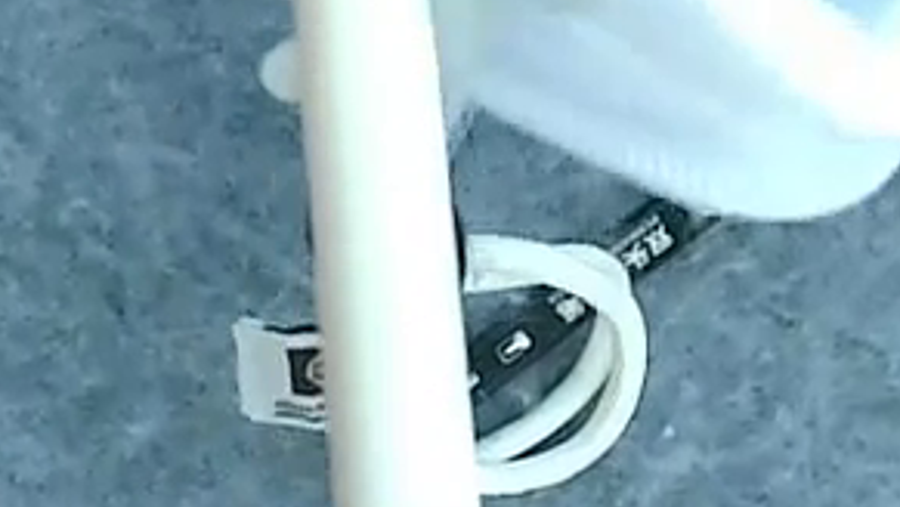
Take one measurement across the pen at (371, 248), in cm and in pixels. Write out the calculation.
Actual span ≈ 1.2 cm
Edge pixels: (315, 254), (453, 241)
Span in pixels = √((453 − 315)² + (254 − 241)²) = 139 px
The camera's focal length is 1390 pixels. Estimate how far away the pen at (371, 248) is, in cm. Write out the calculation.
Depth = focal length × actual span / span in pixels = 1390 × 1.2 / 139 = 12.0 cm
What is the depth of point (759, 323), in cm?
24.8
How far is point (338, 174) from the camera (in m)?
0.12
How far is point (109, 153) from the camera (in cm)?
25.3
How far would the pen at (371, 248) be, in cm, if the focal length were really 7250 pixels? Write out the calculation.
Depth = focal length × actual span / span in pixels = 7250 × 1.2 / 139 = 62.6 cm
